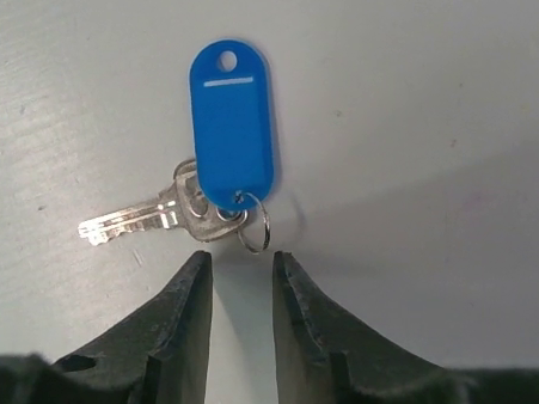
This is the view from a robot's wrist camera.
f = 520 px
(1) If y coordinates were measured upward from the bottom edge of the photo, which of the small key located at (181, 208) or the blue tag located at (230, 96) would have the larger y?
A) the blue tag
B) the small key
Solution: A
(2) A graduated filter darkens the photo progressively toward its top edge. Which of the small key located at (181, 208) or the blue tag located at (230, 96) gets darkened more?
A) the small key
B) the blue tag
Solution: B
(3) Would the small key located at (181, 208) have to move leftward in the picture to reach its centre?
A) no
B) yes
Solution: A
